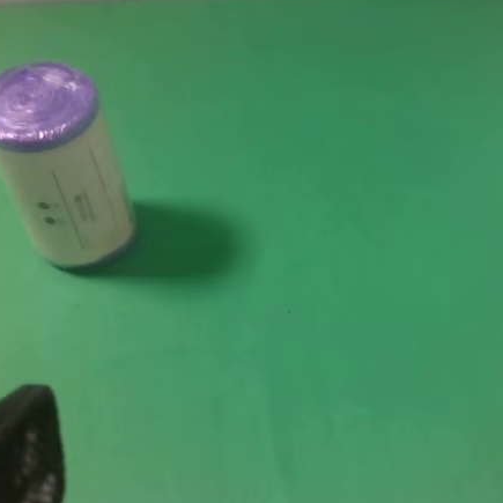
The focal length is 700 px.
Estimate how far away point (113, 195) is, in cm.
41.8
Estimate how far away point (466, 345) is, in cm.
41.4
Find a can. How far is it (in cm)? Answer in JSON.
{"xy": [56, 169], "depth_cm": 37.2}
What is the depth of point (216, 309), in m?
0.428
